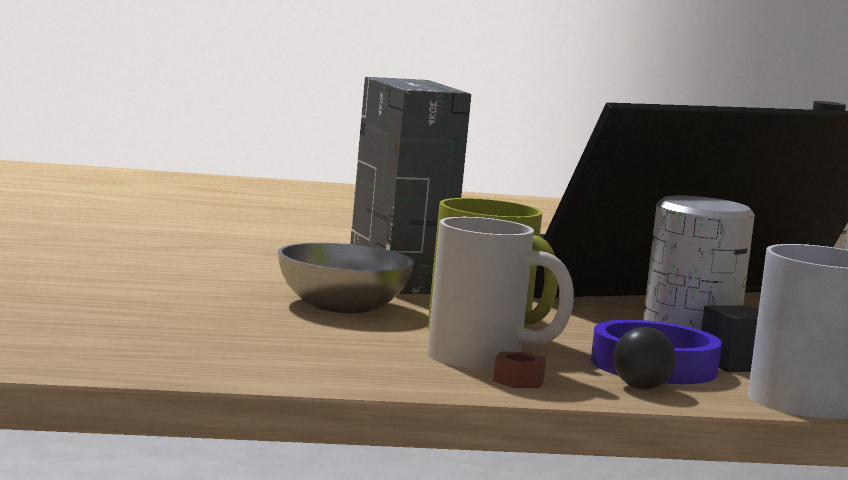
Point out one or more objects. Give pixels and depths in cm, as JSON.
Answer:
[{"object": "mug", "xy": [488, 292], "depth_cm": 130.8}, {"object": "box", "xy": [408, 168], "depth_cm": 151.8}]

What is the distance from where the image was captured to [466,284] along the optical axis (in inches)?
51.51

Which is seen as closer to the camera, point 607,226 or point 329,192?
point 607,226

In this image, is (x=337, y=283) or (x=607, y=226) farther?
(x=607, y=226)

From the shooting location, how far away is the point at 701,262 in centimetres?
140.9

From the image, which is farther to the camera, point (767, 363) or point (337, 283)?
point (337, 283)

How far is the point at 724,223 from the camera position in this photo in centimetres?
140.5

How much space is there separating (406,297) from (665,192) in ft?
0.752

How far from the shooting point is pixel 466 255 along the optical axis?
1.305 metres

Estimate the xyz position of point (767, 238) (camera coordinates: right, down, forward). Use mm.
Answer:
(298, -1, 1644)

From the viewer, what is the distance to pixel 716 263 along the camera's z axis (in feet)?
4.626

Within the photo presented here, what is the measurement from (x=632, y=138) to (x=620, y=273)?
0.153 m

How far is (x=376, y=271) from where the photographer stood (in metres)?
1.421

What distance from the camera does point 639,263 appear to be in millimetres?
1598

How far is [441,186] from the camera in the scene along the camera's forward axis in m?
1.533

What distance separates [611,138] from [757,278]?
272mm

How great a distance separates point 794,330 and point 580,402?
15.3cm

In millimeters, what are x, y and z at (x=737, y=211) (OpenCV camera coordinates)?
(234, -21, 1413)
